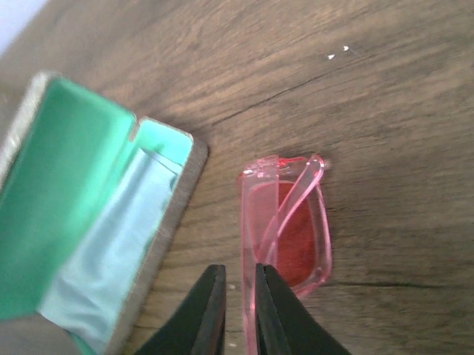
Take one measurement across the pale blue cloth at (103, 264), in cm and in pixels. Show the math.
Actual size ≈ 13.4 cm
Endpoints: (70, 331), (158, 154)
Size in the image = sqrt((158 - 70)^2 + (331 - 154)^2) = 198 px
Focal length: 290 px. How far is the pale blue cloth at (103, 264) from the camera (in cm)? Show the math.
Distance = focal length * actual size / size in the image = 290 * 13.4 / 198 = 19.6 cm
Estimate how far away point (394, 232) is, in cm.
11.6
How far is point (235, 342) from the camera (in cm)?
14.4
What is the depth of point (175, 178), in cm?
19.1
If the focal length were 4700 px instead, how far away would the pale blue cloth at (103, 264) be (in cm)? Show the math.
Distance = focal length * actual size / size in the image = 4700 * 13.4 / 198 = 318.1 cm
